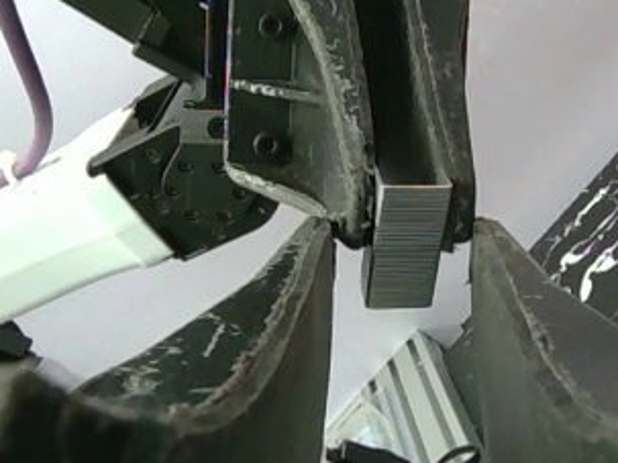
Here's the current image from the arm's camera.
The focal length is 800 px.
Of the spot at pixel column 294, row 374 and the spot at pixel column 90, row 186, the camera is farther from the spot at pixel column 90, row 186.
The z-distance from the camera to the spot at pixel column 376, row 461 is 52.0 centimeters.
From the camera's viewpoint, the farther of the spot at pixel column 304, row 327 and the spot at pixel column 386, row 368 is the spot at pixel column 386, row 368.
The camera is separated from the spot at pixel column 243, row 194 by 31.8 centimeters.
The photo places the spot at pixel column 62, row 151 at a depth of 36.1 centimeters.
